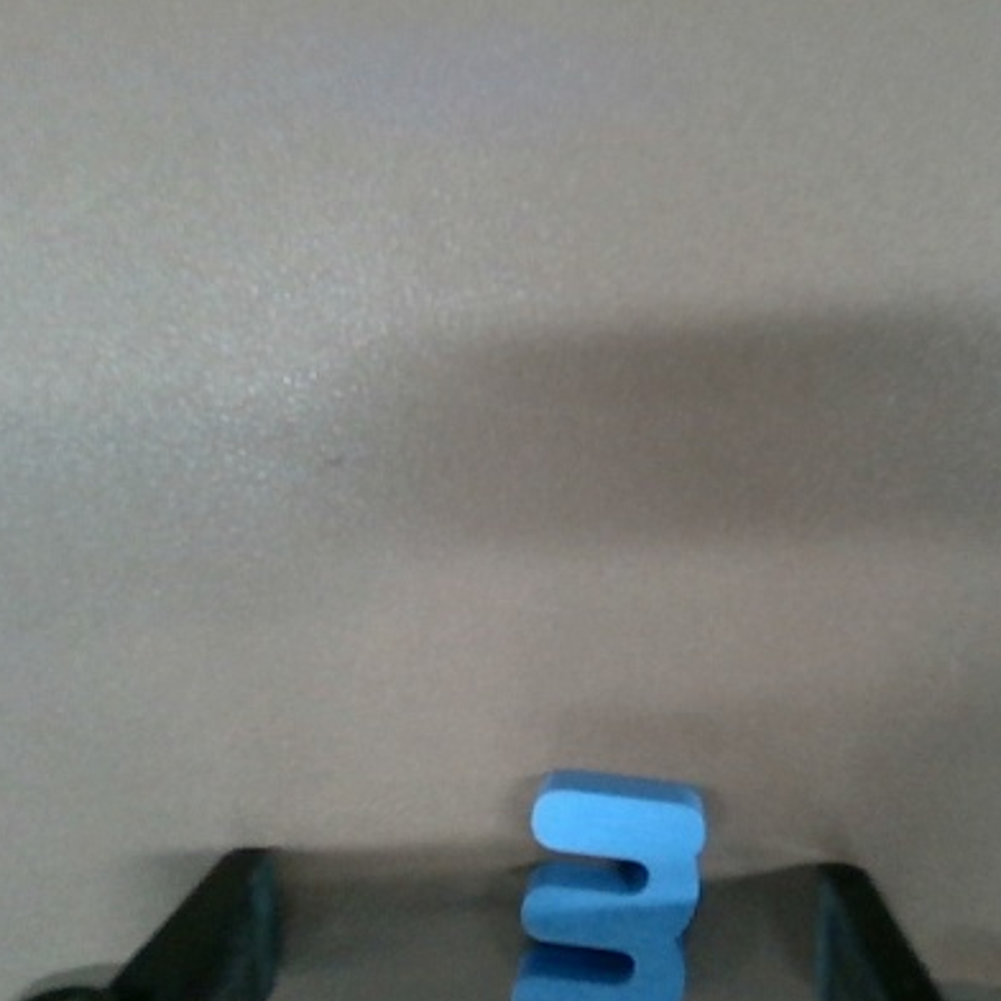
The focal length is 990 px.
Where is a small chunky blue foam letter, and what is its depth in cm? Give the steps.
Location: (603, 969)
Opposite edges: (525, 897), (690, 914)
Size in pixels = sqrt((690 - 525)^2 + (914 - 897)^2) = 166 px
Actual size ≈ 2.3 cm
Distance = focal length * actual size / size in pixels = 990 * 2.3 / 166 = 13.7 cm
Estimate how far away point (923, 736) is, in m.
0.14
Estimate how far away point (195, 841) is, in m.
0.14
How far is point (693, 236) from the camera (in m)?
0.13
